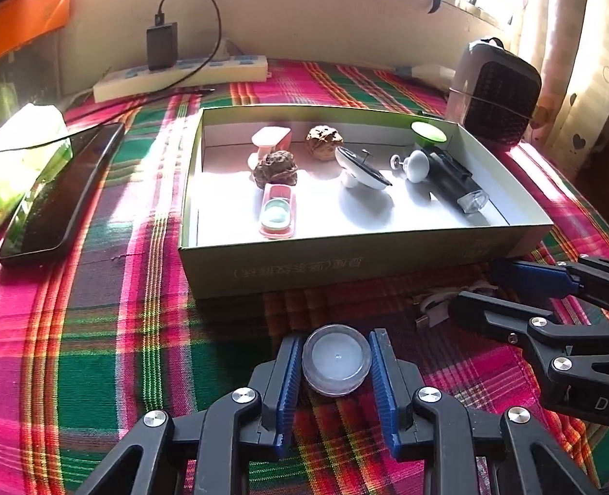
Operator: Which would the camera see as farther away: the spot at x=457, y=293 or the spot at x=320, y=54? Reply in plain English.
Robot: Of the spot at x=457, y=293 and the spot at x=320, y=54, the one farther from the camera is the spot at x=320, y=54.
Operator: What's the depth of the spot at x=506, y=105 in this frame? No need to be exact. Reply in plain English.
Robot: The distance from the camera to the spot at x=506, y=105 is 10 in.
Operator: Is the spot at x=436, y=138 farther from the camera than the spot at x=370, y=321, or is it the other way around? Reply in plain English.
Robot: Between the spot at x=436, y=138 and the spot at x=370, y=321, the more distant from the lens is the spot at x=436, y=138.
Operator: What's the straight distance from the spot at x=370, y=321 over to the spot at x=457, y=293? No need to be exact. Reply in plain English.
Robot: The actual distance between the spot at x=370, y=321 and the spot at x=457, y=293 is close to 2 in.
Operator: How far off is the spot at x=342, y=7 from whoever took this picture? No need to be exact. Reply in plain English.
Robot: The range from the camera to the spot at x=342, y=7 is 16 in.
